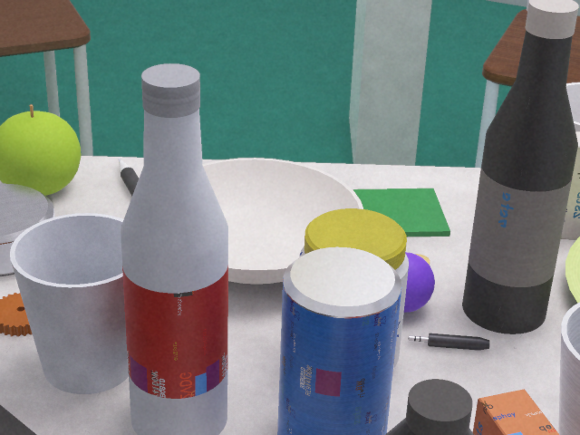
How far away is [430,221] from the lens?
2.928 feet

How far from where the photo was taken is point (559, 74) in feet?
2.268

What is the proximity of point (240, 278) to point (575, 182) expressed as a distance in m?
0.276

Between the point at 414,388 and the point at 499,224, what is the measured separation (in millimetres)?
241

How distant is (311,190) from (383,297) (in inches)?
11.79

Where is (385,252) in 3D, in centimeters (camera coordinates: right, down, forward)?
(5.8, 2.1, 67.8)

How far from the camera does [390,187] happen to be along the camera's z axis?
94.8 cm

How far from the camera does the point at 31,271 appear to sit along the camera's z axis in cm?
70.5

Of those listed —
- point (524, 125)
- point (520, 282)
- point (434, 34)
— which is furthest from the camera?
point (434, 34)

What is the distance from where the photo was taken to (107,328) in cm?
67.7

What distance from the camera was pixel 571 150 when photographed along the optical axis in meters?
0.712

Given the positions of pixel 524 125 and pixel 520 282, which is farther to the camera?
pixel 520 282

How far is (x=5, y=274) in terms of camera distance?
2.662 feet

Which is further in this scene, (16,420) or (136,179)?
(136,179)

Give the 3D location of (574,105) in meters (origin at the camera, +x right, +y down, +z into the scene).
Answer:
(0.241, -0.095, 0.940)

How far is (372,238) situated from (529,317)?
0.497ft

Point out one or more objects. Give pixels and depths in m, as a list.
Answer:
- cup (75,313): 0.662 m
- can (337,343): 0.598 m

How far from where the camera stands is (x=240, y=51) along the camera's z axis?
11.694ft
